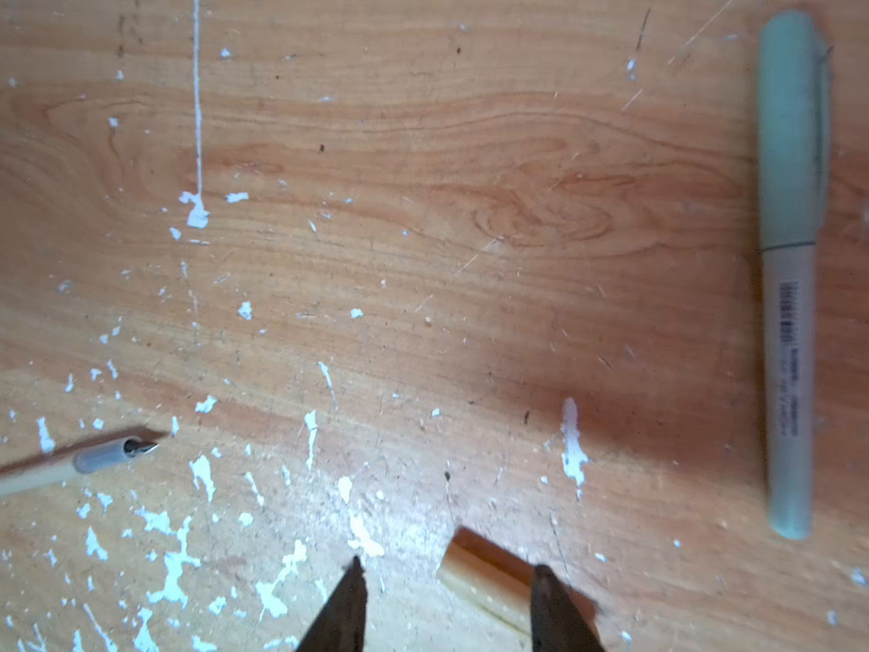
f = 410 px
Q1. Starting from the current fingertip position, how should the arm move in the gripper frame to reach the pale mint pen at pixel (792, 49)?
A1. right: 96 millimetres, up: 107 millimetres, forward: 72 millimetres

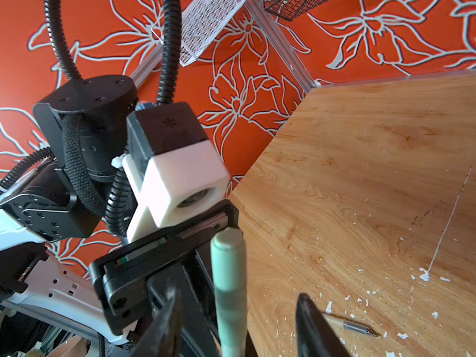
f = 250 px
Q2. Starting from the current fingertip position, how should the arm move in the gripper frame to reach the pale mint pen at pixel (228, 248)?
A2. left: 3 millimetres, up: 24 millimetres, forward: 4 millimetres

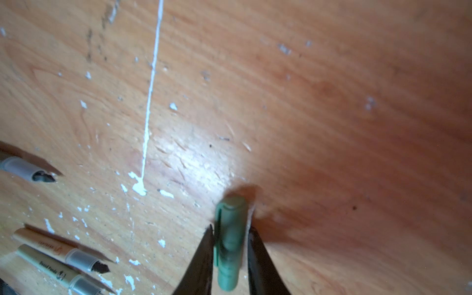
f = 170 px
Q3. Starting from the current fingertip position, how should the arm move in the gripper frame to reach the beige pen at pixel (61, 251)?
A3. left: 157 millimetres, down: 68 millimetres, forward: 36 millimetres

